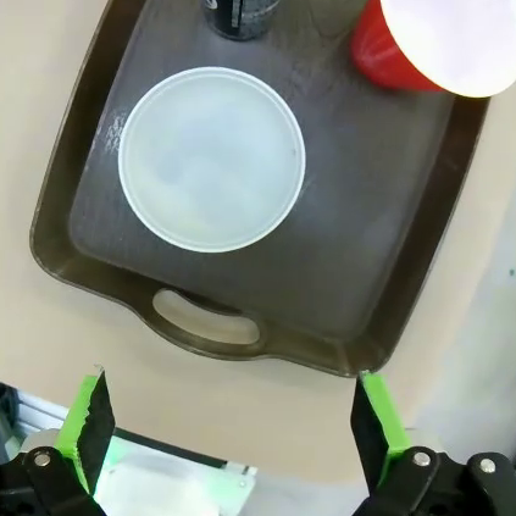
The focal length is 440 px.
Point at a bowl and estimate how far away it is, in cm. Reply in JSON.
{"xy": [211, 159], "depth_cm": 27.1}
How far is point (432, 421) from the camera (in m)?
1.406
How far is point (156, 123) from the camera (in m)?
0.258
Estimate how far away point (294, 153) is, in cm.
26.2
